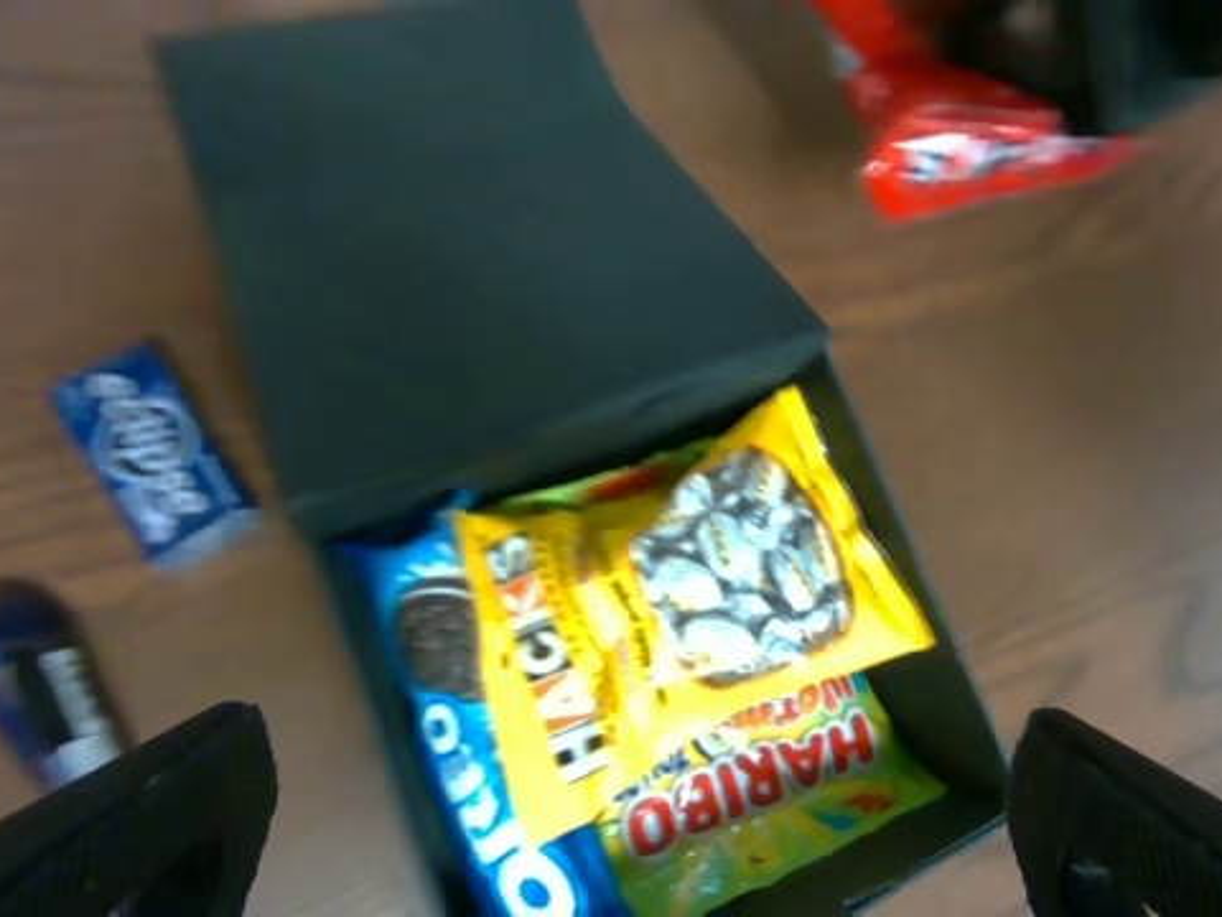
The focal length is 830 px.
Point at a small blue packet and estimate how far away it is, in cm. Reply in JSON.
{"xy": [154, 452], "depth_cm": 29.4}
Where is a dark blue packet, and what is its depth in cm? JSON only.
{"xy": [39, 694], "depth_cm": 26.3}
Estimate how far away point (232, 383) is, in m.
0.330
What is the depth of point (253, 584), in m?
0.313
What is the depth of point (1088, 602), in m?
0.407
